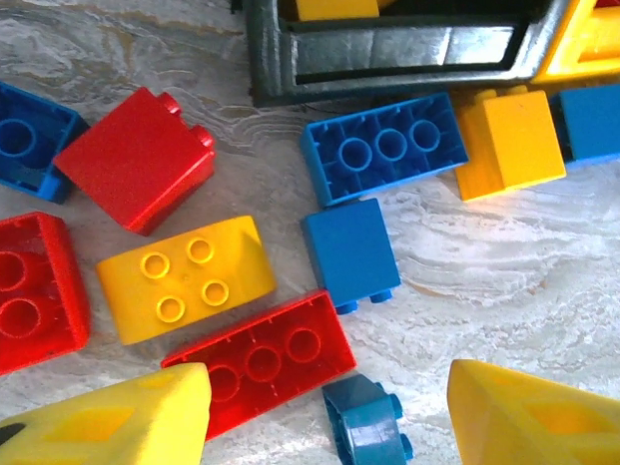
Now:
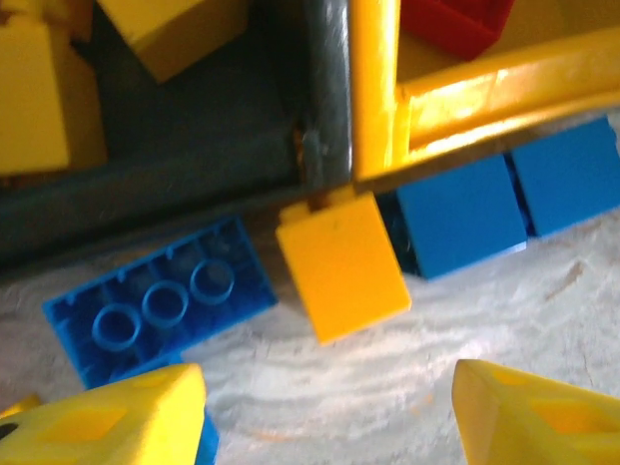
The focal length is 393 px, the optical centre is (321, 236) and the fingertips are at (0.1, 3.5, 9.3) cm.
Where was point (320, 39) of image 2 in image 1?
out of view
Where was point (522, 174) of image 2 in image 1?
out of view
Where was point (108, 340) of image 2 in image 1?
[347, 164]
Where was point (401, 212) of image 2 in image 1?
[562, 108]
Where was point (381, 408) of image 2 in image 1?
[508, 284]
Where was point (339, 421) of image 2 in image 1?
[476, 289]
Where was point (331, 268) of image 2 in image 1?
[517, 135]
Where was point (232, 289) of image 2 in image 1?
[437, 145]
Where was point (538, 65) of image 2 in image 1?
out of view
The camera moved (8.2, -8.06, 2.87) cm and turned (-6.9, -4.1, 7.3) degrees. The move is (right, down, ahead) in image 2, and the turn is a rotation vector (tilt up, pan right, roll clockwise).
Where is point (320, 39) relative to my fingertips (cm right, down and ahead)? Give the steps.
In image 1: out of view, so can't triangulate
Depth ≈ 8.3 cm
Right of the camera = (x − centre x) × depth / focal length = (320 − 321) × 8.3 / 393 = 0.0 cm
Down from the camera = (y − centre y) × depth / focal length = (39 − 236) × 8.3 / 393 = -4.2 cm
From the fingertips = (right, down, depth) − fingertips = (0.0, -4.2, 8.3) − (0.1, 3.5, 9.3) = (-0.1, -7.7, -1.0) cm
Is that point where the fingertips would close? no
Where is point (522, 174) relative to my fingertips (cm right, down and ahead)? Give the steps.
In image 1: out of view, so can't triangulate
Depth ≈ 12.8 cm
Right of the camera = (x − centre x) × depth / focal length = (522 − 321) × 12.8 / 393 = 6.5 cm
Down from the camera = (y − centre y) × depth / focal length = (174 − 236) × 12.8 / 393 = -2.0 cm
From the fingertips = (right, down, depth) − fingertips = (6.5, -2.0, 12.8) − (0.1, 3.5, 9.3) = (6.4, -5.5, 3.5) cm
Is that point where the fingertips would close? no
